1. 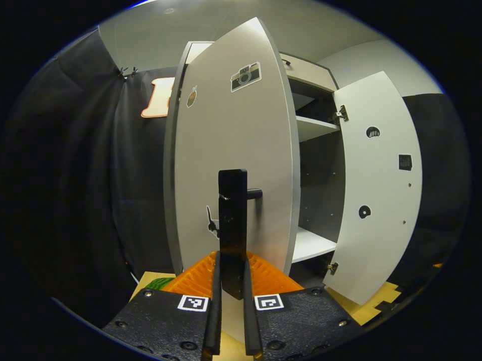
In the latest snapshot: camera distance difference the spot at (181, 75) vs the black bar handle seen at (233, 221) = 181 mm
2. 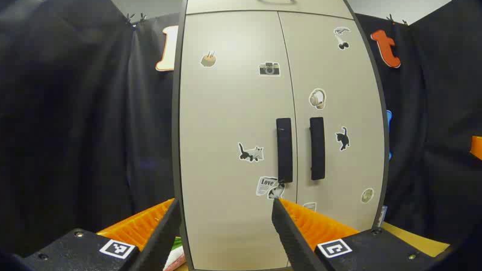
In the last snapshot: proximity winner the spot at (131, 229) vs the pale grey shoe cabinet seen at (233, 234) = the spot at (131, 229)
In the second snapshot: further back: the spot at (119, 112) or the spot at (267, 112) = the spot at (119, 112)
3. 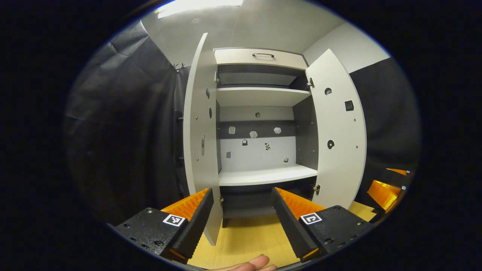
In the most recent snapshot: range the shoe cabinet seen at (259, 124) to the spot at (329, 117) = 457 mm
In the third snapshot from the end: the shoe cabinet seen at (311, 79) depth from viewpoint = 394 mm
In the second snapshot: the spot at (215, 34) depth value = 406 mm
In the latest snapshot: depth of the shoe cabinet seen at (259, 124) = 775 mm
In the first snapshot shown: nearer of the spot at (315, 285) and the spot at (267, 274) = the spot at (267, 274)
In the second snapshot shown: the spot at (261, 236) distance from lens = 397 mm
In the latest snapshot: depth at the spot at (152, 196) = 538 mm
